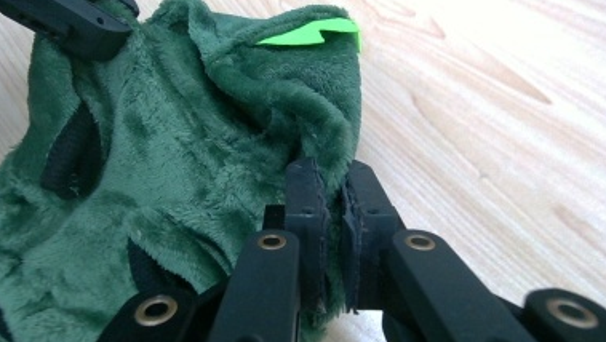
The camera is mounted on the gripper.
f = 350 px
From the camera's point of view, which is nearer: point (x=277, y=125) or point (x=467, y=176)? point (x=277, y=125)
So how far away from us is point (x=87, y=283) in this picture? 11.6 cm
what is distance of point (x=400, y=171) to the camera 18.2 cm
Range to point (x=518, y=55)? 21.1 cm
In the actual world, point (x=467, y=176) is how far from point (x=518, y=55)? 9.3 cm
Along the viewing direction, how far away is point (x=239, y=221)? 10.2 cm
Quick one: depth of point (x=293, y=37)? 11.5 cm
